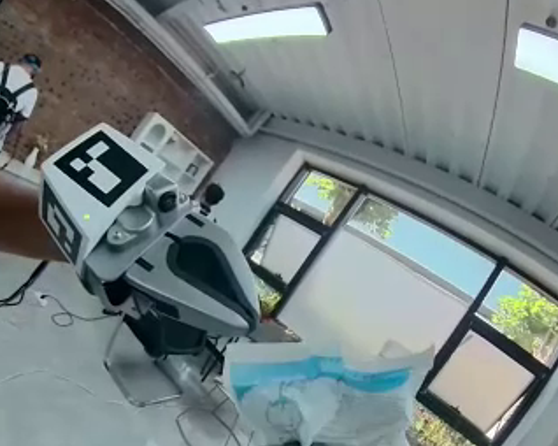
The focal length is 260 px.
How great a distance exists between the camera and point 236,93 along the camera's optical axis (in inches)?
150.85

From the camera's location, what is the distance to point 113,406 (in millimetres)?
1305

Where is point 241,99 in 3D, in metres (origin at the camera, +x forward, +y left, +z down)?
(3.932, 0.546, -1.796)

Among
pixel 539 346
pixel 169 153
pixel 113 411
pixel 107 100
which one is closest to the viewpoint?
pixel 113 411

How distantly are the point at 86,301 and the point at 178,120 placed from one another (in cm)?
250.3

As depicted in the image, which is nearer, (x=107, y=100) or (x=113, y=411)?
(x=113, y=411)

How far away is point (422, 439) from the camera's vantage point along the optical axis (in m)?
1.771

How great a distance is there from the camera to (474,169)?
84.18 inches

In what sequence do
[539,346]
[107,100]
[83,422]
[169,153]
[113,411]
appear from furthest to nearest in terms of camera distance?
[169,153] → [107,100] → [539,346] → [113,411] → [83,422]

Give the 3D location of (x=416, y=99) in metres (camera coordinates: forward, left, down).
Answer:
(2.025, -1.059, -1.052)

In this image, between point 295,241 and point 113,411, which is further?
point 295,241

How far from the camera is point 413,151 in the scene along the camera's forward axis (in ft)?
8.645

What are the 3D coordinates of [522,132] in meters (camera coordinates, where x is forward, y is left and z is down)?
(1.465, -1.601, -0.749)

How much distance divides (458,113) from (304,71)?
151.9 centimetres

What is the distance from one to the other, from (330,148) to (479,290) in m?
2.329

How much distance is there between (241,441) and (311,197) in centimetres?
298.3

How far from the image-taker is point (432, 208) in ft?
8.340

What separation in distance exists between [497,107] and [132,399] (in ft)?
10.519

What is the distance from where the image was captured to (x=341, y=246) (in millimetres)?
3101

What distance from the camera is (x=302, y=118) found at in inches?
142.66

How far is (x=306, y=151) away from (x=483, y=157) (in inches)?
83.82

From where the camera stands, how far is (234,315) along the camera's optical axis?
0.194 metres

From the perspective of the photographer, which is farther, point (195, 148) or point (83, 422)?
point (195, 148)
